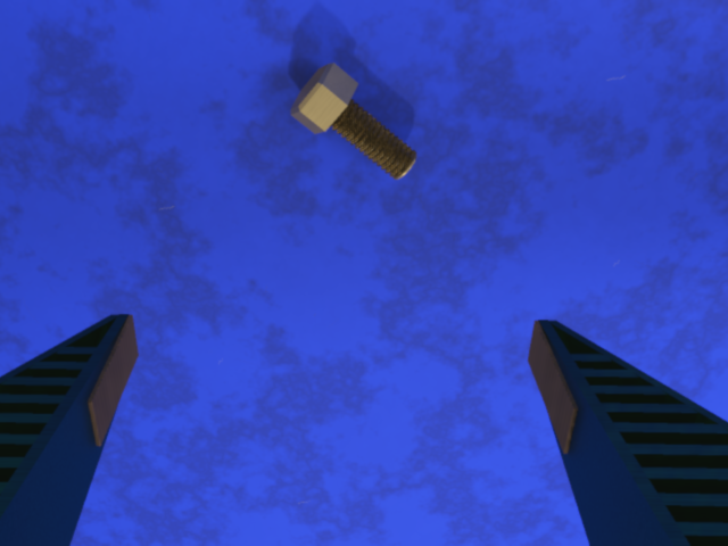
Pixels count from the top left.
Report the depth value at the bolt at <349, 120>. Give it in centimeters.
22.5 centimeters.
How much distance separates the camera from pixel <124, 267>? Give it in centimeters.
26.5 centimeters.
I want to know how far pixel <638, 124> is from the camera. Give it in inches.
Depth: 9.6 inches.
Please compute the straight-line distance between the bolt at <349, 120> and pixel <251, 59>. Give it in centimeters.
It's about 3.8 centimeters.
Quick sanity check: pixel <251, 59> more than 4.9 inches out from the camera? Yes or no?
Yes.
